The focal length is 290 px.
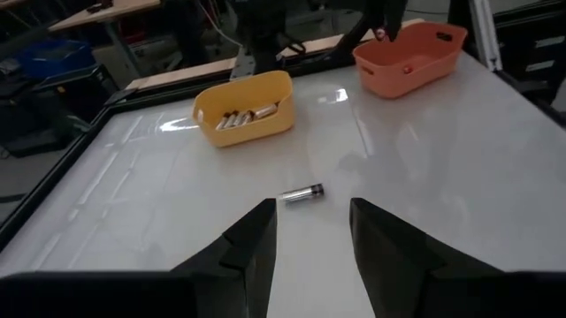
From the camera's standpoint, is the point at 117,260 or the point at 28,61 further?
the point at 28,61

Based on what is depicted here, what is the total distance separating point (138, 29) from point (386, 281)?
371.5cm

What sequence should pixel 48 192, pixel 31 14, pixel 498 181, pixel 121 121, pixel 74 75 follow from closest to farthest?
1. pixel 498 181
2. pixel 48 192
3. pixel 121 121
4. pixel 74 75
5. pixel 31 14

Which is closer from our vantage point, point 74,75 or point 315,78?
point 315,78

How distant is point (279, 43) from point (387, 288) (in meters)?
0.56

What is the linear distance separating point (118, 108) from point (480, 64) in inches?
27.77

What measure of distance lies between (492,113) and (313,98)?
10.20 inches

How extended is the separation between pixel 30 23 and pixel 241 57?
384.8cm

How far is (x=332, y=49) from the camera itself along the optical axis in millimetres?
564

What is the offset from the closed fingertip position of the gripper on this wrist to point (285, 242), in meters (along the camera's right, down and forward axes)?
(-0.010, 0.065, 0.189)

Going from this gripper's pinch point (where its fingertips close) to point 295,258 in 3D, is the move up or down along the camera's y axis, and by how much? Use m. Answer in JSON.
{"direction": "down", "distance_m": 0.077}

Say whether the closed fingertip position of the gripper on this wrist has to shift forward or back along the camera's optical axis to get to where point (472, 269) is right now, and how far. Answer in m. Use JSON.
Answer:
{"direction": "back", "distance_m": 0.053}

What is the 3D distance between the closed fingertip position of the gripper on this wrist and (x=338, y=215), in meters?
0.21

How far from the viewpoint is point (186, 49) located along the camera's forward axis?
5.117ft

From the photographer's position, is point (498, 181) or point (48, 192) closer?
point (498, 181)

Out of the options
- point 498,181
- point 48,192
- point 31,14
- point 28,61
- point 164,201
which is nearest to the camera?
point 498,181

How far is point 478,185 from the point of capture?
0.30 m

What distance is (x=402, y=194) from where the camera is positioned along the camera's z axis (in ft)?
1.01

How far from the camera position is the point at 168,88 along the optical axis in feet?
2.11

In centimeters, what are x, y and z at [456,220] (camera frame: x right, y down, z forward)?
(16.6, 5.7, 27.4)

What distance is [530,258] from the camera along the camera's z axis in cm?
23.4

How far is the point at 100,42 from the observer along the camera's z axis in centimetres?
328.5

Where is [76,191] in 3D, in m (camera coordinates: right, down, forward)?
(-0.327, 0.047, 0.445)

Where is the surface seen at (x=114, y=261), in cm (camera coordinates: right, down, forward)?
(-19.7, 11.5, 32.9)

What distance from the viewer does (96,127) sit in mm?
582

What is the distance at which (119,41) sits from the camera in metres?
2.91

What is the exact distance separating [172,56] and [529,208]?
3.61m
